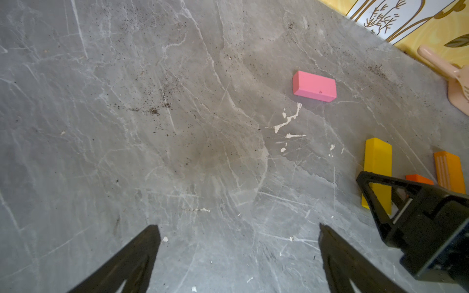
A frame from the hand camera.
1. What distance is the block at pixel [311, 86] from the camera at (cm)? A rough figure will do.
23 cm
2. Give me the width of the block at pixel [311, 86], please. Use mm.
32 mm
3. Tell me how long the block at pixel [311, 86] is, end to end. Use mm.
64 mm
